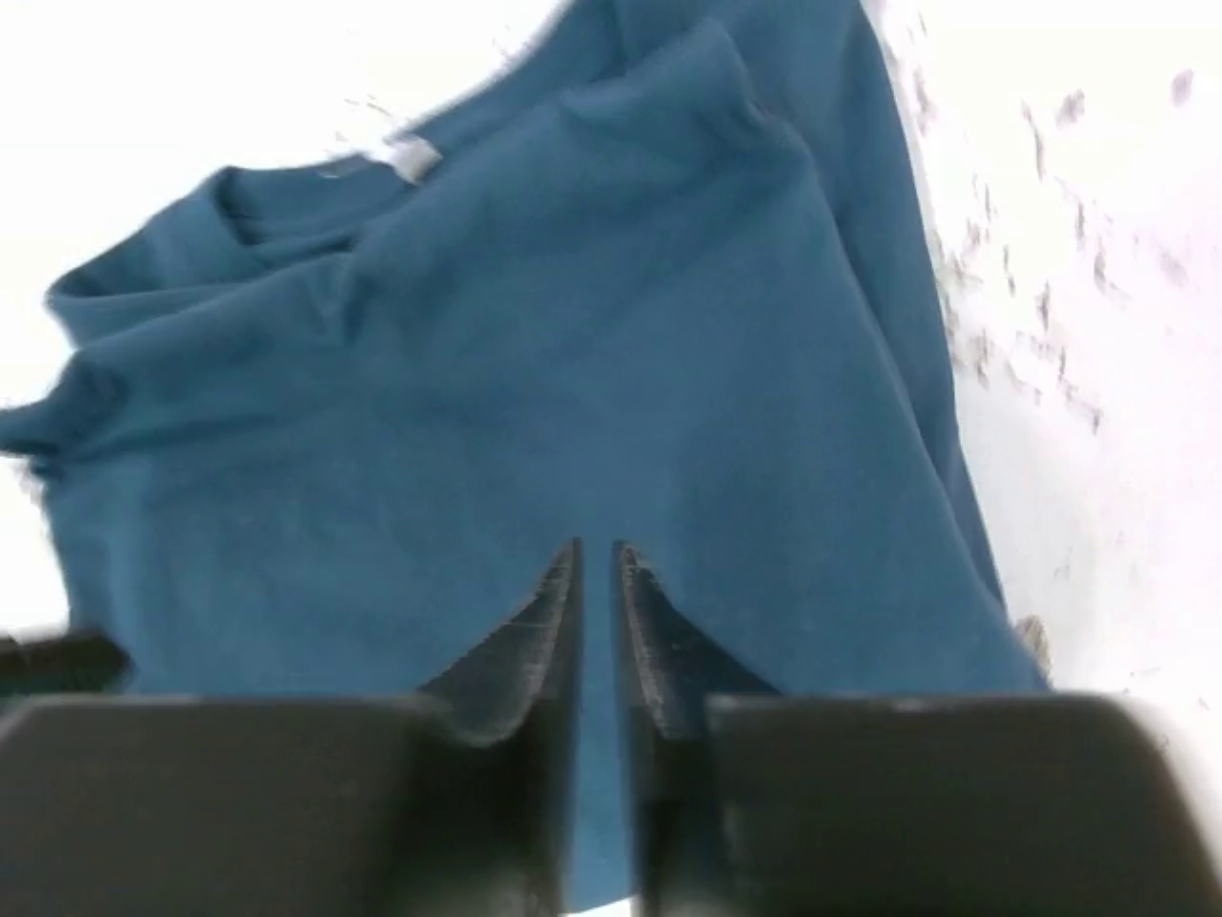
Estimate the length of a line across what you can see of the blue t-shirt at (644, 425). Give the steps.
Physical size ~ 25.3 cm
Edges: (135, 670), (935, 287)
Size in the image = sqrt((935 - 135)**2 + (670 - 287)**2) = 887 px
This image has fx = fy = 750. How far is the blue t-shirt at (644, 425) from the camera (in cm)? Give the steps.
Distance = focal length * physical size / size in the image = 750 * 25.3 / 887 = 21.4 cm
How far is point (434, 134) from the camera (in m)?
0.24
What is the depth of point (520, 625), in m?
0.10
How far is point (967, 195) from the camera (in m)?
0.21
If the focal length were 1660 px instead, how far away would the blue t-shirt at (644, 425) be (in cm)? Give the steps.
Distance = focal length * physical size / size in the image = 1660 * 25.3 / 887 = 47.3 cm
